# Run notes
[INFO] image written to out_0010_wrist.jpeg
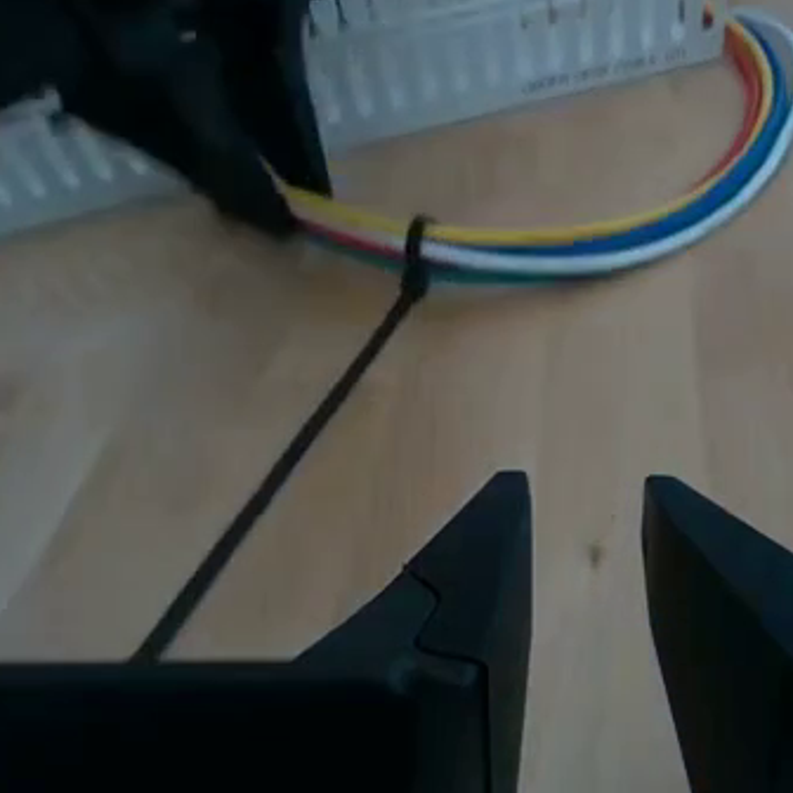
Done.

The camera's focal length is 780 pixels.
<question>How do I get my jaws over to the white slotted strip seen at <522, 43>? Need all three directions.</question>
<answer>0.1 centimetres left, 7.1 centimetres up, 26.3 centimetres forward</answer>
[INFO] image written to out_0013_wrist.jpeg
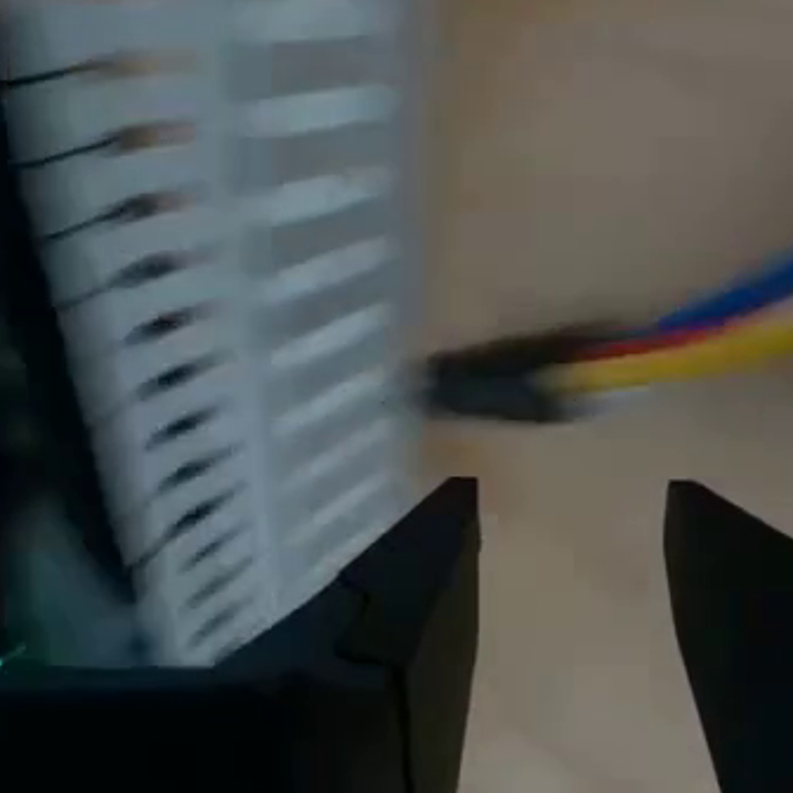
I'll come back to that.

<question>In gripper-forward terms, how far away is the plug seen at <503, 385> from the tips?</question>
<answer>Approx. 2.9 centimetres</answer>
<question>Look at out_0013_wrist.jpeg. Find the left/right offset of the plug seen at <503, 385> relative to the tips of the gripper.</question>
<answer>1.0 centimetres left</answer>
